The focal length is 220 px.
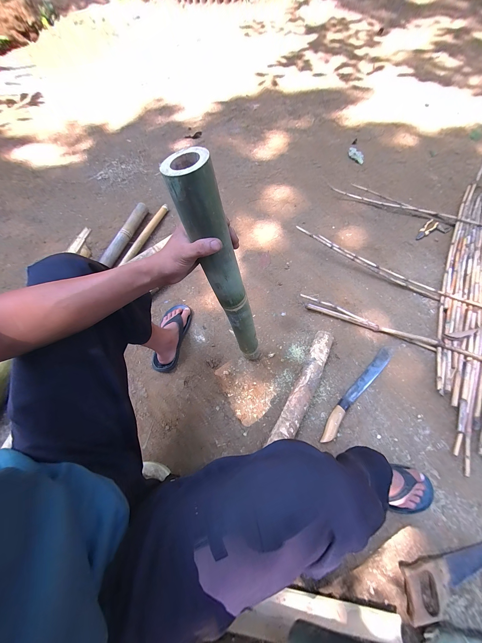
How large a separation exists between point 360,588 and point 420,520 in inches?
9.61

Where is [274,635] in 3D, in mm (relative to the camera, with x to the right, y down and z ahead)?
(77, 733, 515)

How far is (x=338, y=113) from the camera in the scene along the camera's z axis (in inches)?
67.00

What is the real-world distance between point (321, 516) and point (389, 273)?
97.9 cm

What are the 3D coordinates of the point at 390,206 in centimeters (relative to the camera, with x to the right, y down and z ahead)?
(81.2, -62.7, 119.9)

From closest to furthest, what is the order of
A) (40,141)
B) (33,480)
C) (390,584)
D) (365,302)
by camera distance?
(33,480) < (390,584) < (365,302) < (40,141)

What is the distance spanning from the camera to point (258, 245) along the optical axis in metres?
1.132

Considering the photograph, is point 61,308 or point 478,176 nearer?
point 61,308

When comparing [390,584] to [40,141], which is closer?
[390,584]

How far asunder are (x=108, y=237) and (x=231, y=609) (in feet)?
4.570

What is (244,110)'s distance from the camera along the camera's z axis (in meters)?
1.718

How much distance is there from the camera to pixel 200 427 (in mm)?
713

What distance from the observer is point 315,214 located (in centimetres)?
121.7

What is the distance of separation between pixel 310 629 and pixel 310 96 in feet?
9.615

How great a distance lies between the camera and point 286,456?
34.2 centimetres

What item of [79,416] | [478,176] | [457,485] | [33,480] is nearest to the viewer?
[33,480]

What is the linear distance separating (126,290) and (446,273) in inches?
50.42

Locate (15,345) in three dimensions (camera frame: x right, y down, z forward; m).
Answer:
(-0.304, 0.032, 0.298)

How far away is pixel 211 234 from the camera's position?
31.1 centimetres

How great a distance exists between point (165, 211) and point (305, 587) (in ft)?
5.100

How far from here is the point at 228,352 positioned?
0.841 metres

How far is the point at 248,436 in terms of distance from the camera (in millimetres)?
695
